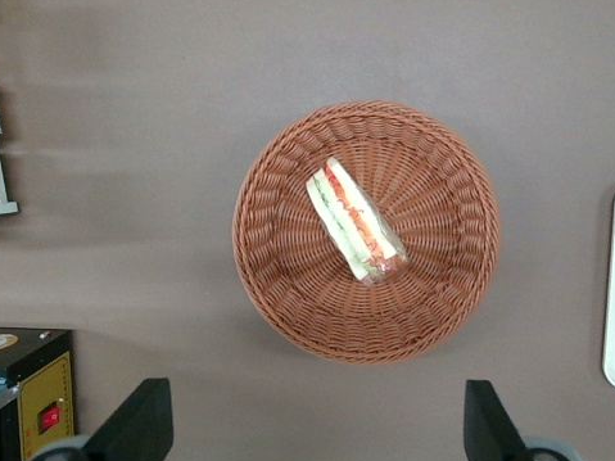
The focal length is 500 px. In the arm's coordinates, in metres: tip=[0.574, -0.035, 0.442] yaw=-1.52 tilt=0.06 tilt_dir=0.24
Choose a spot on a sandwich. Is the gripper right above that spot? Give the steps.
Sandwich: pixel (356, 221)
Spot straight below the gripper: (349, 246)
Error right in the picture ≈ 0.007 m
Error up in the picture ≈ 0.024 m
Picture right, in the arm's axes = (cos(yaw), sin(yaw)) = (cos(-1.52), sin(-1.52)) = (0.051, -0.999)
Picture up, in the arm's axes = (-sin(yaw), cos(yaw)) = (0.999, 0.051)
Move = error right · picture right + error up · picture up = 0.007 · (0.051, -0.999) + 0.024 · (0.999, 0.051) = (0.024, -0.006) m
New position = tip + move = (0.574, -0.035) + (0.024, -0.006) = (0.598, -0.041) m
Length of the move = √(0.024² + (-0.006)²) = 0.025 m
Lined up (within 0.02 m)? 0.025 ≥ 0.02, so no
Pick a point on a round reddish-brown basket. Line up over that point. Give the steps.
Round reddish-brown basket: pixel (266, 266)
Spot straight below the gripper: (349, 246)
Error right in the picture ≈ -0.100 m
Error up in the picture ≈ -0.034 m
Picture right, in the arm's axes = (cos(yaw), sin(yaw)) = (cos(-1.52), sin(-1.52)) = (0.051, -0.999)
Picture up, in the arm's axes = (-sin(yaw), cos(yaw)) = (0.999, 0.051)
Move = error right · picture right + error up · picture up = -0.100 · (0.051, -0.999) + (-0.034) · (0.999, 0.051) = (-0.039, 0.098) m
New position = tip + move = (0.574, -0.035) + (-0.039, 0.098) = (0.535, 0.063) m
Length of the move = √((-0.039)² + 0.098²) = 0.105 m
Lined up before the move (within 0.02 m)? 0.105 ≥ 0.02, so no
